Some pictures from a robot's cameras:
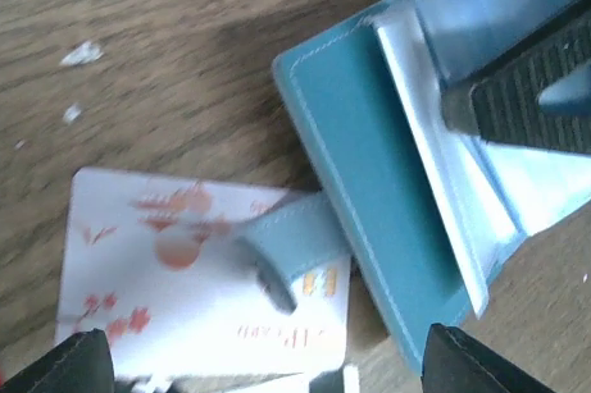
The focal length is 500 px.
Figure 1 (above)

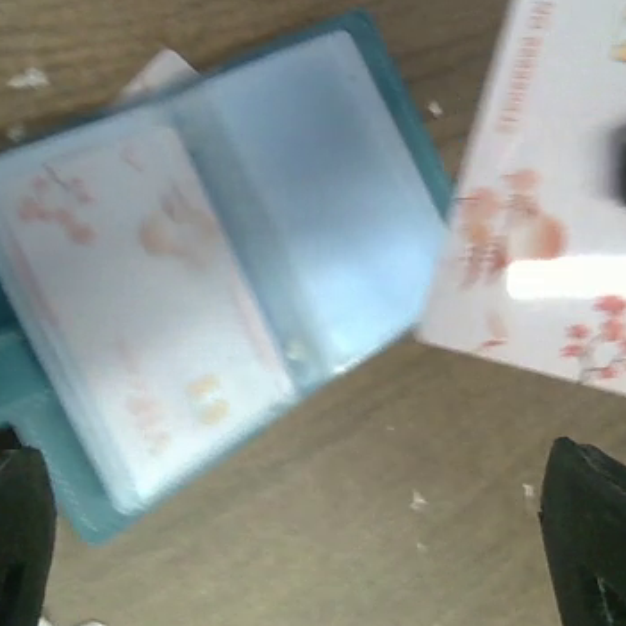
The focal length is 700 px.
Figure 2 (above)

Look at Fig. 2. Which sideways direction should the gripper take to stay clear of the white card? Left.
